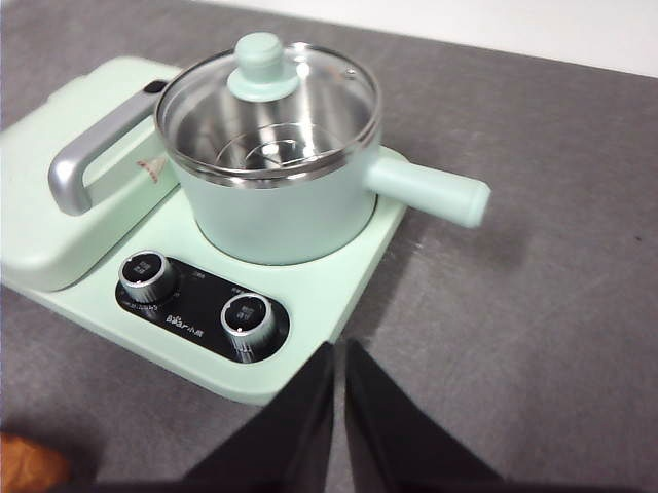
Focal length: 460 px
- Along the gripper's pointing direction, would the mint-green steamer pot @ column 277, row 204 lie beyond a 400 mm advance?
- no
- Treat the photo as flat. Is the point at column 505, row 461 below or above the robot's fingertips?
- below
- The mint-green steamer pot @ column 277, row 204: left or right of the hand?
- left
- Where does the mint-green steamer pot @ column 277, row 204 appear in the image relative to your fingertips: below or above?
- above
